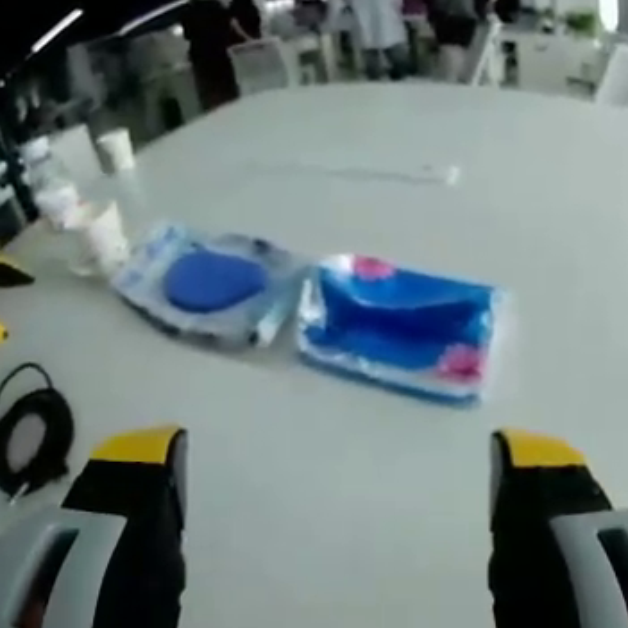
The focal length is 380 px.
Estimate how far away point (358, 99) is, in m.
0.84
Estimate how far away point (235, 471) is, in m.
0.20
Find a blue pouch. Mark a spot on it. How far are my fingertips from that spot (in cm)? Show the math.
Where the fingertips would meet: at (364, 422), depth ≈ 12.8 cm
Blue pouch: at (408, 331), depth ≈ 25.5 cm
Ahead = object depth − fingertip depth = 25.5 − 12.8 = 12.7 cm
Right of the fingertips ≈ 4.1 cm
Down from the fingertips ≈ -1.2 cm
Total distance = √(ahead² + right² + down²) = √(12.7² + 4.1² + (-1.2)²) = 13.4 cm
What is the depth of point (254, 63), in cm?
257.0
